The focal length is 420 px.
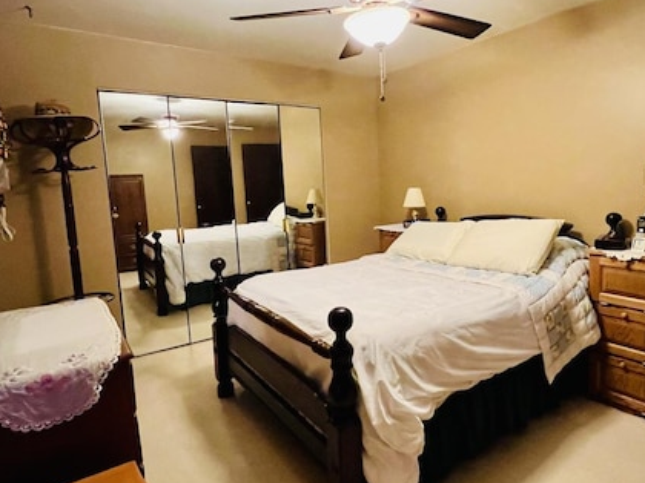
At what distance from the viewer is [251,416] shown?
2661mm

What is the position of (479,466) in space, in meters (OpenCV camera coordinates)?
(0.78, 1.09, 1.97)

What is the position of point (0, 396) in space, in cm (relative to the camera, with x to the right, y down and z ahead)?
(-101, 49, 157)

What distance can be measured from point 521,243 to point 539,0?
1.63m

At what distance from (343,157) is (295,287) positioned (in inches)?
89.1

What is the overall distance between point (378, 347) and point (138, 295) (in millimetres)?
2815

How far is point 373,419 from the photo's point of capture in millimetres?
1546

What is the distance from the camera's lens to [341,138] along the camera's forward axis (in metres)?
4.46

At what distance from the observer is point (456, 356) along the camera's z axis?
1.83 meters

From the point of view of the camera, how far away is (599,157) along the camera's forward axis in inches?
101

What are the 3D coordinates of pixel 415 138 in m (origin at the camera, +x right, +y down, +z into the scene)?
(0.99, -1.08, 4.17)

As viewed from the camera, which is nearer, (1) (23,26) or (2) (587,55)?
(2) (587,55)

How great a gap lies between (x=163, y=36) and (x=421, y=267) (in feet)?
8.69

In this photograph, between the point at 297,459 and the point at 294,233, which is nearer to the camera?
the point at 297,459

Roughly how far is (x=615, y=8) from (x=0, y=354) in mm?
3671

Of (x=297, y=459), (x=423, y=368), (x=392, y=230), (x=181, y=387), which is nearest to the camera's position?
(x=423, y=368)

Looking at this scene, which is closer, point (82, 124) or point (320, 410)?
point (320, 410)

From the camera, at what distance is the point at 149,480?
7.29ft

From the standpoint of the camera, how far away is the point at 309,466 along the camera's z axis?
2.15 metres

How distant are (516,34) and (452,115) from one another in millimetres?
882

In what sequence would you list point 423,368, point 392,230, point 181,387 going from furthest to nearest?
point 392,230 → point 181,387 → point 423,368

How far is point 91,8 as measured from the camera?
9.47 feet

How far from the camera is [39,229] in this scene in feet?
11.0
